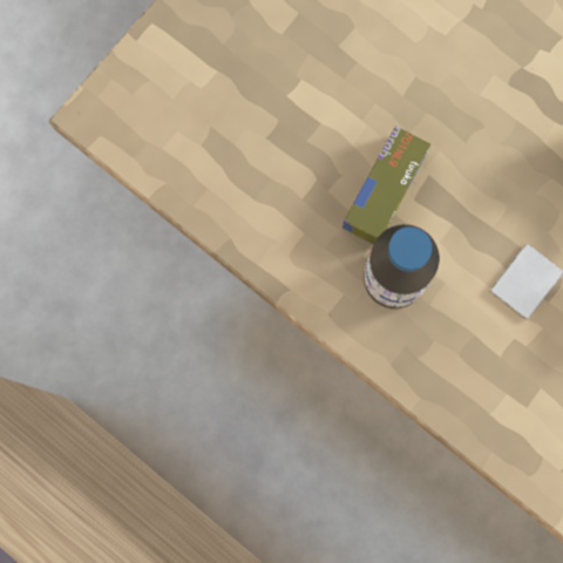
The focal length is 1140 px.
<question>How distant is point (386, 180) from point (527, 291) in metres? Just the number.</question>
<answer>0.15</answer>
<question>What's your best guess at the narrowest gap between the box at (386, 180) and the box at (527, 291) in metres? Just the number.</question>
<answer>0.10</answer>
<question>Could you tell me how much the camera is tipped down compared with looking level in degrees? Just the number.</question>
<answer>81</answer>
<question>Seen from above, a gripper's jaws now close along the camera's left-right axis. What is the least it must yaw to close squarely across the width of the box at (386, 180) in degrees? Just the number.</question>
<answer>32</answer>
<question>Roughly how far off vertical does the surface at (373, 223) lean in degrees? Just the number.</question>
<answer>90</answer>
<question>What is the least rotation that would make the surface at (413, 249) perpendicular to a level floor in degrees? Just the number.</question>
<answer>90</answer>
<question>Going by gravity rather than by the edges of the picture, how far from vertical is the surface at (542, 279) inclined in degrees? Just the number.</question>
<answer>90</answer>
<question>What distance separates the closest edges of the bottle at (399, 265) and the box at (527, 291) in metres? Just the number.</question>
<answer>0.05</answer>
